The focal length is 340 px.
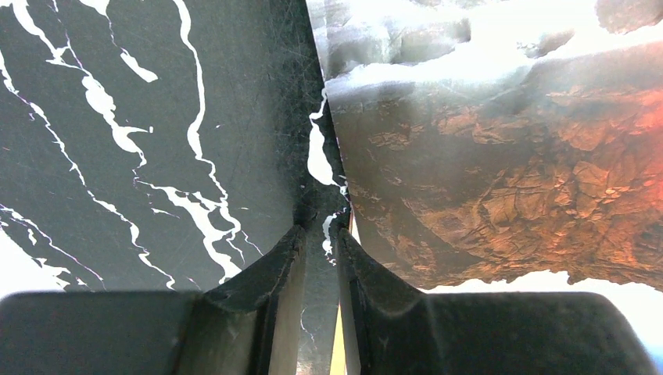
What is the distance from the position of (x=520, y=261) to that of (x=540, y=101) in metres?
0.080

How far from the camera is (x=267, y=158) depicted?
0.404 ft

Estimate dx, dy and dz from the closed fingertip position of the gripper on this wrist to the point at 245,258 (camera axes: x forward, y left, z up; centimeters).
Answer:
(1.3, 3.6, -1.5)

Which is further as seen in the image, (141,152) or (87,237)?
(87,237)

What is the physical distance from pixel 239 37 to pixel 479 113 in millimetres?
77

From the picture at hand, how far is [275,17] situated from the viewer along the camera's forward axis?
9.2cm

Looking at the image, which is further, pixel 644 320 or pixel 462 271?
pixel 644 320

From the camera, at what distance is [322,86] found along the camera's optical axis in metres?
0.104

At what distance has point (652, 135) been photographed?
10.9 cm

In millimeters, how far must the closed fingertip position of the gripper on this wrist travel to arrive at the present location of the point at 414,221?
41

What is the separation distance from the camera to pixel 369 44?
95 mm

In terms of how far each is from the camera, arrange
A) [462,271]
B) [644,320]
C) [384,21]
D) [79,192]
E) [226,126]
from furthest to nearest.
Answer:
[644,320] > [462,271] > [79,192] > [226,126] > [384,21]

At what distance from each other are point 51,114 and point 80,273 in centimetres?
9.9

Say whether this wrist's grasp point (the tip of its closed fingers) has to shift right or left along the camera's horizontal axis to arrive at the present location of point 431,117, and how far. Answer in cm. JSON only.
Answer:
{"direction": "right", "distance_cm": 3.7}

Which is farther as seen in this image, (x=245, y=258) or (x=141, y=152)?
(x=245, y=258)

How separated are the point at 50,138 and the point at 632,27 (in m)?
0.184

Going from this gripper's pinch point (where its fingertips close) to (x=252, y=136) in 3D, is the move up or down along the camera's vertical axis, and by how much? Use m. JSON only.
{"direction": "up", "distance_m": 0.037}

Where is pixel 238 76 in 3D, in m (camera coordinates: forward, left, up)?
(0.103, 0.027, 0.035)

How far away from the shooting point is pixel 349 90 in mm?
105

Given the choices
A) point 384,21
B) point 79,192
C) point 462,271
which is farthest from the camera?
point 462,271

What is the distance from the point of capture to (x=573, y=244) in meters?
0.144

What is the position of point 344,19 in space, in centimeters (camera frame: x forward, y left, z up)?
(9.1, -0.5, 4.6)

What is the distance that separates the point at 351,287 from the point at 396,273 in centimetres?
8.5

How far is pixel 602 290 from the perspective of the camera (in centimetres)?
16.4

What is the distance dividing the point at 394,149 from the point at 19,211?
0.526 ft

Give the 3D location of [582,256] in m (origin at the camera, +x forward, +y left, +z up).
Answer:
(0.148, -0.115, -0.029)

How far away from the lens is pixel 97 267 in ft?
0.558
